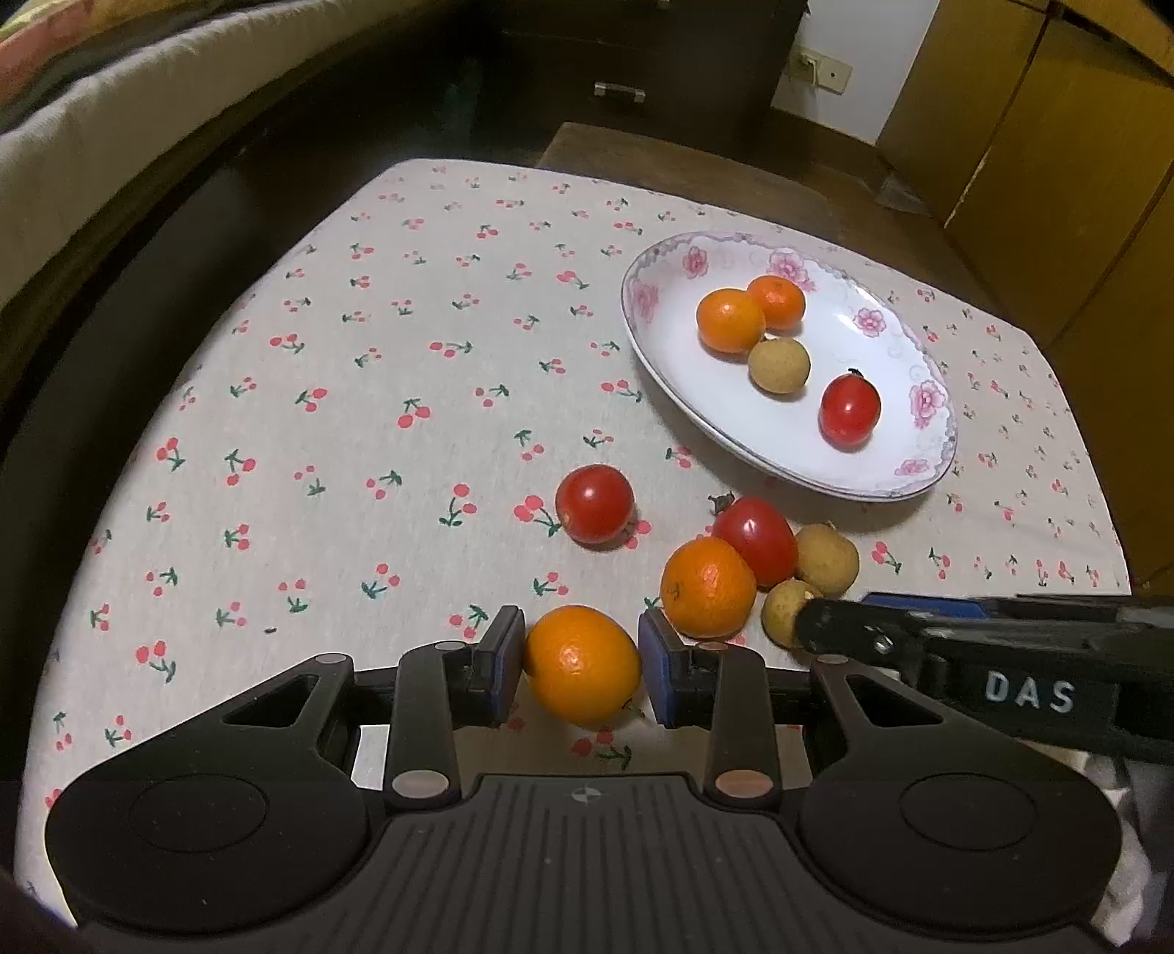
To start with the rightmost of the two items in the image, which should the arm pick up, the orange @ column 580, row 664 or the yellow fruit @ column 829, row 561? the yellow fruit
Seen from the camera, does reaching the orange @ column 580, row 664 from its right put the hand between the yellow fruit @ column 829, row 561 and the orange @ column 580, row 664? yes
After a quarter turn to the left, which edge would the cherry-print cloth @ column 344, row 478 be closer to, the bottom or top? bottom
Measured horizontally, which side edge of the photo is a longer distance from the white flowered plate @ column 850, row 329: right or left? left
